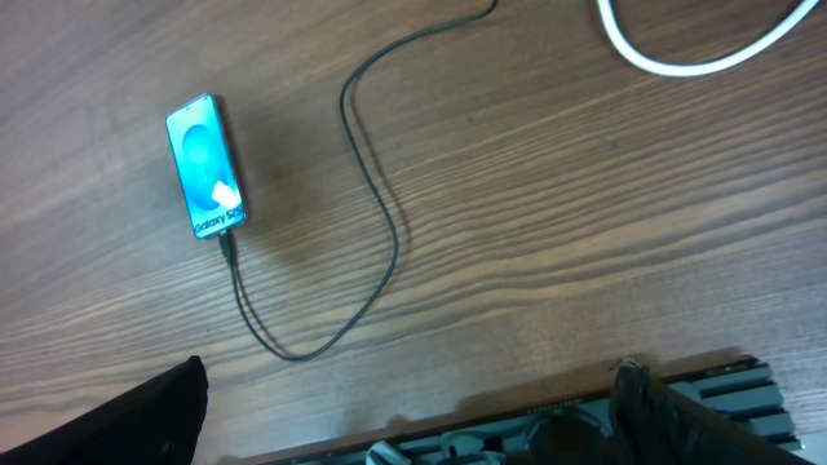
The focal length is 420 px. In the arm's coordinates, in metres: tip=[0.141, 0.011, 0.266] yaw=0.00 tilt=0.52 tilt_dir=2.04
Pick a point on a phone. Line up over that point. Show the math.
Phone: at (211, 187)
Going straight down, the gripper lands at: (492, 281)
Offset right in the image ≈ -0.289 m
Offset up in the image ≈ 0.091 m
Image right, in the arm's axes = (cos(yaw), sin(yaw)) = (cos(0.00), sin(0.00)) = (1.000, 0.000)
Image up, in the arm's axes = (-sin(yaw), cos(yaw)) = (0.000, 1.000)
Move = offset right * image right + offset up * image up = -0.289 * (1.000, 0.000) + 0.091 * (0.000, 1.000) = (-0.289, 0.091) m
Target = tip + move = (0.141, 0.011) + (-0.289, 0.091) = (-0.148, 0.102) m
Distance to move = sqrt((-0.289)^2 + 0.091^2) = 0.303 m
Lined up before the move (within 0.02 m)? 0.303 >= 0.02, so no
